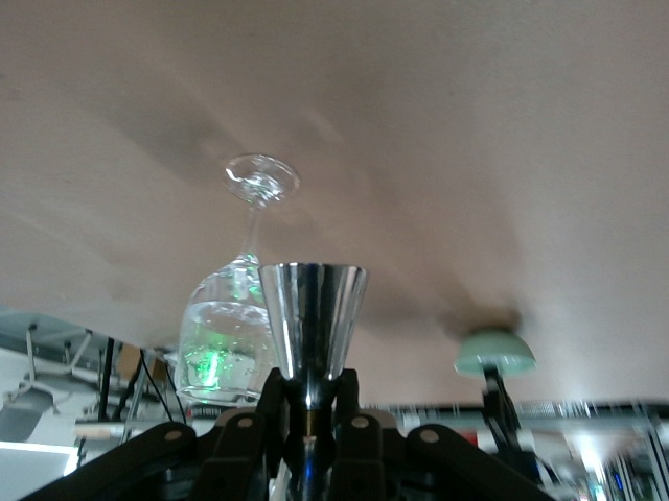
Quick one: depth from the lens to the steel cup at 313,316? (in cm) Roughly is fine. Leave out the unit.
13
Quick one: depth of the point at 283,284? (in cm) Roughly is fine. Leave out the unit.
13
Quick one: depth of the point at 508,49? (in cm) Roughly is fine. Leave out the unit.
25
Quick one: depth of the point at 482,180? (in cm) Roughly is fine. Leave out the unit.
36
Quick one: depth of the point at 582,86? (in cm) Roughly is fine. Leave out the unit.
27
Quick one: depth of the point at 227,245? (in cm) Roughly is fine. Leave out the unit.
49
